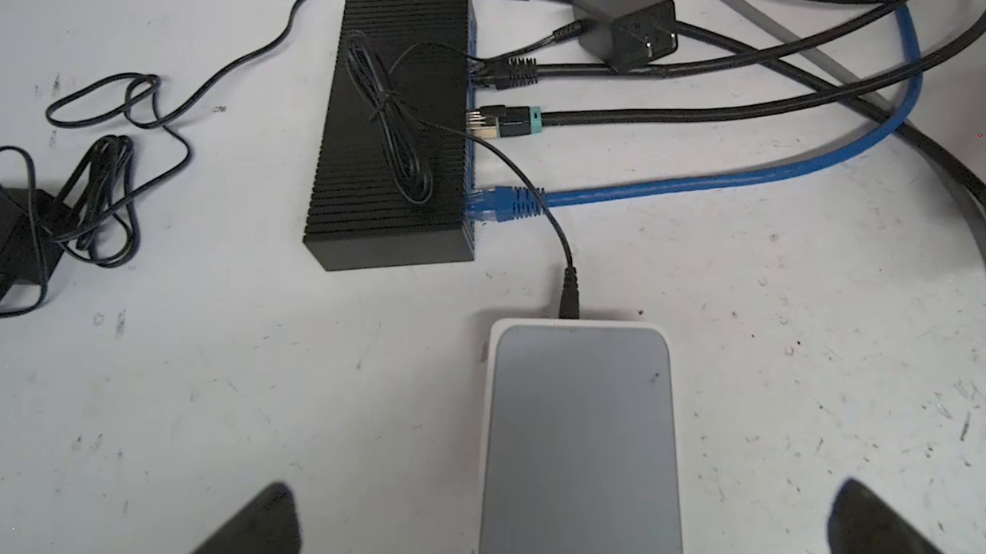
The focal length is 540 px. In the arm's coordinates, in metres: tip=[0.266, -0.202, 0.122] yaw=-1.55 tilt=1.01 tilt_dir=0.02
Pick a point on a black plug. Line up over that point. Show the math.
Black plug: at (627, 16)
Where the gripper would land: (555, 526)
Offset right in the image ~ 0.038 m
Offset up in the image ~ 0.205 m
Image right, in the arm's axes = (cos(yaw), sin(yaw)) = (cos(-1.55), sin(-1.55)) = (0.021, -1.000)
Image up, in the arm's axes = (-sin(yaw), cos(yaw)) = (1.000, 0.021)
Move = offset right * image right + offset up * image up = 0.038 * (0.021, -1.000) + 0.205 * (1.000, 0.021) = (0.206, -0.034) m
Target = tip + move = (0.266, -0.202) + (0.206, -0.034) = (0.472, -0.236) m
Distance to move = sqrt(0.206**2 + (-0.034)**2) = 0.209 m
Lined up already (within 0.02 m)? 0.209 >= 0.02, so no
